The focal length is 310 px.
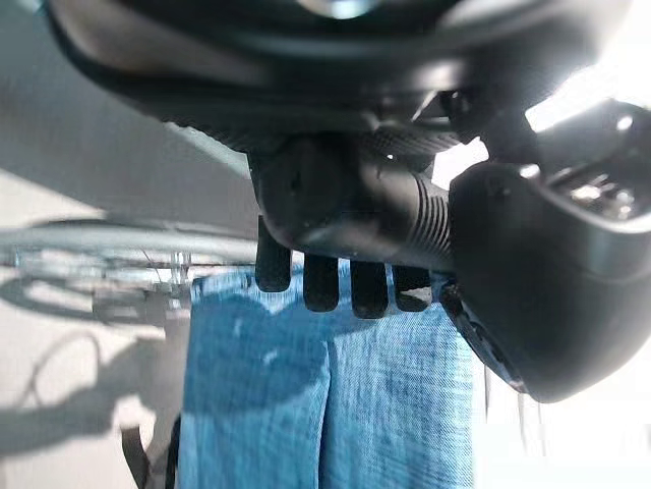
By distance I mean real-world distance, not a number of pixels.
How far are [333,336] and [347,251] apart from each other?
0.163 m

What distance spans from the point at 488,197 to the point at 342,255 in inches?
1.41

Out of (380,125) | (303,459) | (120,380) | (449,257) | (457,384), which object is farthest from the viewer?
(120,380)

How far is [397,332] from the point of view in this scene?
7.65 inches

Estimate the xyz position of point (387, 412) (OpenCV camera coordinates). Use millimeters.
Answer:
(28, 94, 185)

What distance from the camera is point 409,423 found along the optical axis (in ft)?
0.574

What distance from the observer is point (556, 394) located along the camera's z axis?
70mm

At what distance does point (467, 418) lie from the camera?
0.527 feet

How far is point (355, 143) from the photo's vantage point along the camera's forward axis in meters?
0.066

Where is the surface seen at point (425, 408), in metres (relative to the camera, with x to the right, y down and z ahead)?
(0.047, 0.085, 0.171)

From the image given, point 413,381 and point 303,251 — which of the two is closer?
point 303,251

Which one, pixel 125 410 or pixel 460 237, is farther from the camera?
pixel 125 410

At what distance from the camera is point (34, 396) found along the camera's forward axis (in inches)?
20.05

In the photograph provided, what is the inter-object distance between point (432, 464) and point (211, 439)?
23.9 cm

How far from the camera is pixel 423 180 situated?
8.2cm

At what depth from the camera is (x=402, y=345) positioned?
19.0cm

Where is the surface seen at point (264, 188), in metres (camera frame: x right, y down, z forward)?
(-0.019, -0.017, 0.076)

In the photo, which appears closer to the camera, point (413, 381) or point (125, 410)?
point (413, 381)

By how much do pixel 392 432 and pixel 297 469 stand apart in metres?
0.089

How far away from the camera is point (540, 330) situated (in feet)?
0.208

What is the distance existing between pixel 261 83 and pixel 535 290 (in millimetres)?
63

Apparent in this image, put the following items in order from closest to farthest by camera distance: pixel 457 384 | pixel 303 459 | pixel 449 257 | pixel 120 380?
pixel 449 257 → pixel 457 384 → pixel 303 459 → pixel 120 380

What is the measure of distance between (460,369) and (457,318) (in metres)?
0.090
